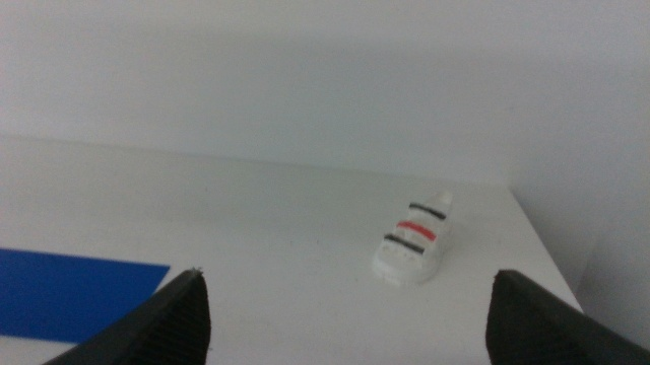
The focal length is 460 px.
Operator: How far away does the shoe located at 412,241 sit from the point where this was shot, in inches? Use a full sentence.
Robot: Measured from the camera, the shoe located at 412,241 is 16.5 in away.
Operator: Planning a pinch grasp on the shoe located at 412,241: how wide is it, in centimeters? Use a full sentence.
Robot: To grasp the shoe located at 412,241, the gripper must open about 5.3 cm.
